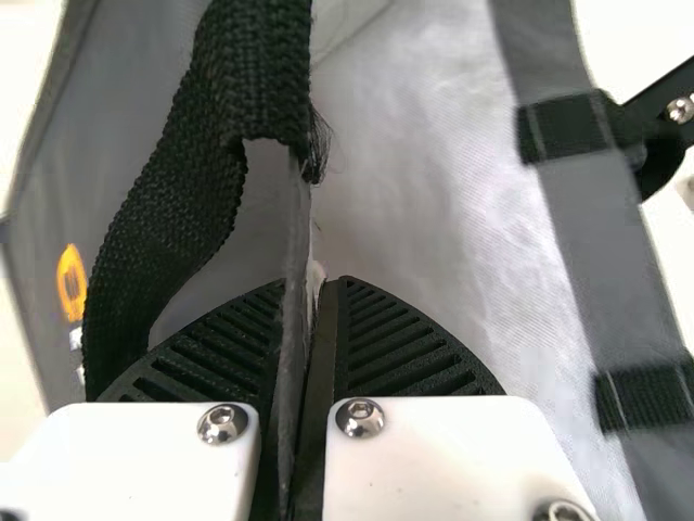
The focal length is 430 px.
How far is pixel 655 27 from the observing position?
0.34 meters

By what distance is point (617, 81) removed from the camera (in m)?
0.35

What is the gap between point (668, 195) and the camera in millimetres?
374

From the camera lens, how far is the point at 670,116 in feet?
0.73
